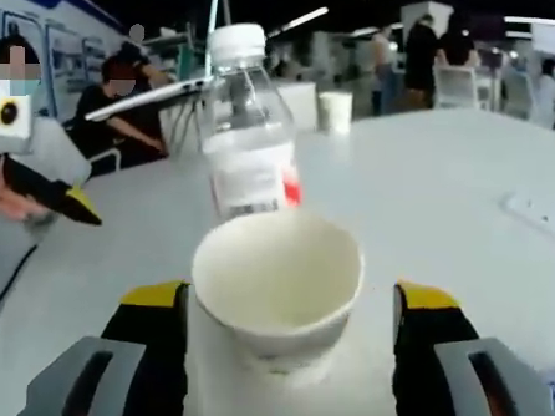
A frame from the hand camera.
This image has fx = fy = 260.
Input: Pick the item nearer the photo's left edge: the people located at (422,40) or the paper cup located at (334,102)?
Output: the paper cup
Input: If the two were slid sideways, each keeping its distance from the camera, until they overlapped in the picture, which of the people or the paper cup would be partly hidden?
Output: the people
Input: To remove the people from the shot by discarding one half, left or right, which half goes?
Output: right
